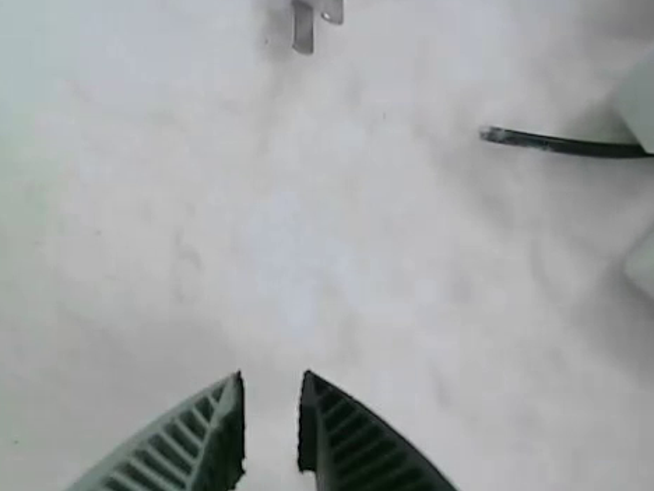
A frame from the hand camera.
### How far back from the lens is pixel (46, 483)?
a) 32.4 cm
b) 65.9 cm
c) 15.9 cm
c)

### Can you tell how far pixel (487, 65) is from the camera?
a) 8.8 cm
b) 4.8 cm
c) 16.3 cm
c)

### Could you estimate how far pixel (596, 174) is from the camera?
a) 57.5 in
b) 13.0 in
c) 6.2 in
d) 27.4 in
c)

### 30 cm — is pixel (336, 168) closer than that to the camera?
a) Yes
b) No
a)

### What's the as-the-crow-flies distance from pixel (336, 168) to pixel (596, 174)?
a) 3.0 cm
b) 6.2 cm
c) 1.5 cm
b)

